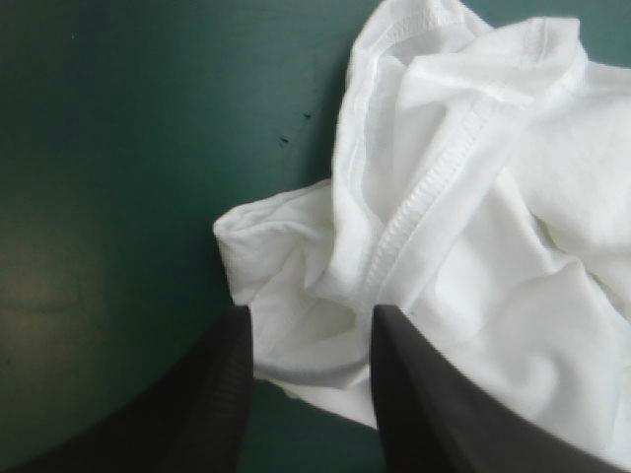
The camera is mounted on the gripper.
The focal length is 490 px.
(1) How far away does the stitched hem at (434, 188) sit from the point where this was shot?
Solution: Roughly 6.0 inches from the viewpoint.
(2) Estimate the distance that separates the stitched hem at (434, 188) and pixel (447, 166).
Solution: ~0.3 inches
(3) How far off is pixel (527, 337) from whoever took this picture?
Solution: Approximately 7.1 inches.
(4) does the camera sit more than 4 inches from pixel (287, 243)
Solution: Yes
(5) Looking at this photo, what's the depth of pixel (93, 196)?
Solution: That's 7.2 inches.
(6) Report the depth value at pixel (37, 281).
Solution: Somewhere near 7.1 inches.
(7) Say which is more distant from the camera: pixel (447, 166) or pixel (106, 329).
Solution: Looks like pixel (106, 329).
(8) Where along the depth axis is pixel (346, 430), counting from the camera?
Solution: 7.8 inches.
